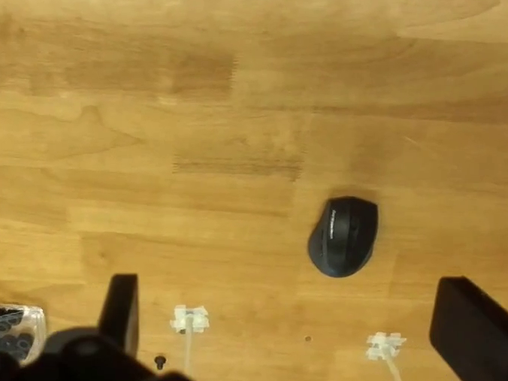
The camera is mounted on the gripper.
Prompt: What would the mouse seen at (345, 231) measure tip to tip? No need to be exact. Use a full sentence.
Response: The longest side of the mouse seen at (345, 231) is approximately 4 in.

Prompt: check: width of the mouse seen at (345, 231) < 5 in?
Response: Yep.

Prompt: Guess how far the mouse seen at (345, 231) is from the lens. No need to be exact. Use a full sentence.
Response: Measured from the camera, the mouse seen at (345, 231) is 23 in away.

